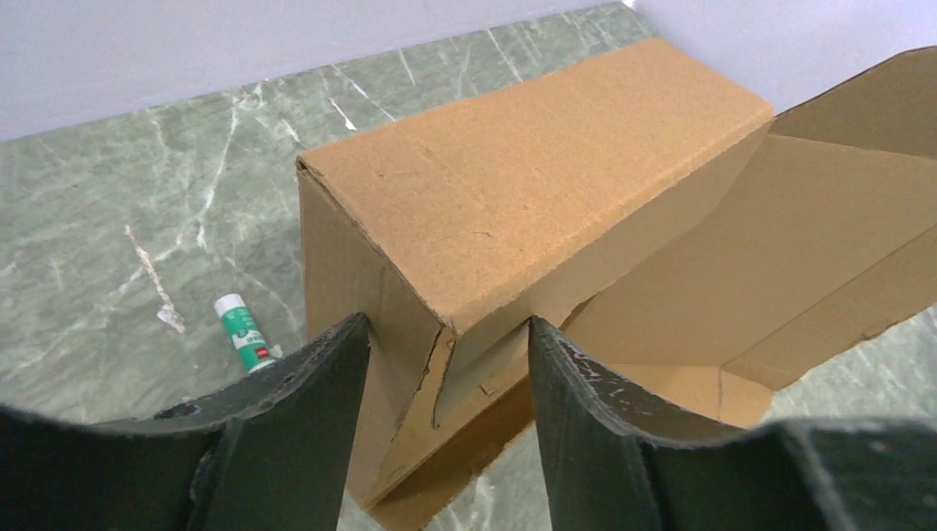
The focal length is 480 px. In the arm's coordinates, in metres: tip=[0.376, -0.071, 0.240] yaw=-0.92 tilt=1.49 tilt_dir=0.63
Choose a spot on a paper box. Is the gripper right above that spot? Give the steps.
Paper box: pixel (600, 199)
Spot straight below the gripper: (447, 324)
Offset right in the image ≈ 0.041 m
Offset up in the image ≈ 0.033 m
Image right, in the arm's axes = (cos(yaw), sin(yaw)) = (cos(-0.92), sin(-0.92)) = (0.606, -0.796)
Image up, in the arm's axes = (-sin(yaw), cos(yaw)) = (0.796, 0.606)
Move = offset right × image right + offset up × image up = 0.041 × (0.606, -0.796) + 0.033 × (0.796, 0.606) = (0.051, -0.013) m
Goal = tip + move = (0.376, -0.071) + (0.051, -0.013) = (0.427, -0.084) m
Distance to move = √(0.051² + (-0.013)²) = 0.053 m
Lined up (within 0.02 m)? 0.053 ≥ 0.02, so no
